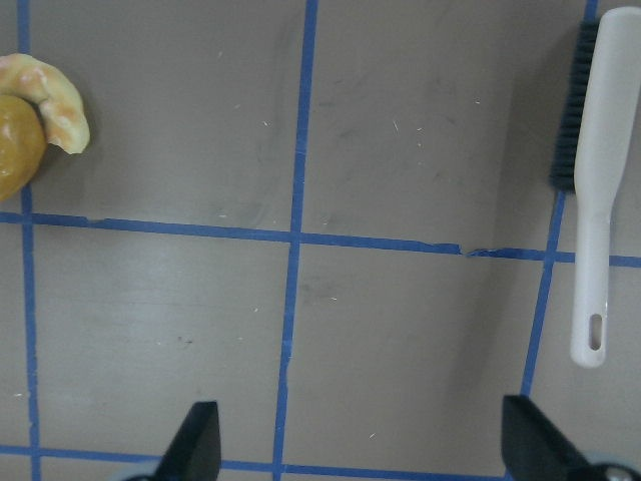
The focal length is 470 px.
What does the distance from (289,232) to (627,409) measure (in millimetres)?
382

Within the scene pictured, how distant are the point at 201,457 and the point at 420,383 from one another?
36.5 centimetres

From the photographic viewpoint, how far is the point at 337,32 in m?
0.394

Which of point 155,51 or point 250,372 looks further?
point 250,372

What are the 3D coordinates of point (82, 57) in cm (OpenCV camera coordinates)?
(-20.6, -15.9, 39.8)

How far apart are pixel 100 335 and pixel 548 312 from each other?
0.428 metres

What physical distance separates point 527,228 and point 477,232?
46 millimetres

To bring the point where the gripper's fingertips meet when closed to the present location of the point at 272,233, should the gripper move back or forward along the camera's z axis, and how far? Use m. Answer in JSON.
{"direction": "forward", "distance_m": 0.266}

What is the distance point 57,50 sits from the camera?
1.304 feet

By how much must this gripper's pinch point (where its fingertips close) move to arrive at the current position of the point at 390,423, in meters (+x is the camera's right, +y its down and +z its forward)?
(0.056, 0.123, 0.304)

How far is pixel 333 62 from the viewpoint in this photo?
398mm

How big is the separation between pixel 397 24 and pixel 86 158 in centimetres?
29.6

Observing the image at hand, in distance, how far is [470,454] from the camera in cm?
47.2

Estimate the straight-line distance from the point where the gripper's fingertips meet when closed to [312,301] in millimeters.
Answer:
280

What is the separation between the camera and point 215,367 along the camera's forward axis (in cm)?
45.1

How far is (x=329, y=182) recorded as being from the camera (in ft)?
1.372

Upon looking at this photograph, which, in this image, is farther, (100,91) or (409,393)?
(409,393)

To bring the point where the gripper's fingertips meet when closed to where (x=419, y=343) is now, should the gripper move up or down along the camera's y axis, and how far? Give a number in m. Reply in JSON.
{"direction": "down", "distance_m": 0.040}

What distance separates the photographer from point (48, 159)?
0.415 m

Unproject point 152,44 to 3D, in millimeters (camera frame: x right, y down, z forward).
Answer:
(-144, -168, 395)

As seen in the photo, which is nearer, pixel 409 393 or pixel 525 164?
pixel 525 164

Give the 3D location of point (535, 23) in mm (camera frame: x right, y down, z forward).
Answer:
(181, -185, 392)

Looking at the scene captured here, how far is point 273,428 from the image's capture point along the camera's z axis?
464mm

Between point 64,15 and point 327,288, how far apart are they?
0.327m

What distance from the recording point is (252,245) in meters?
0.429
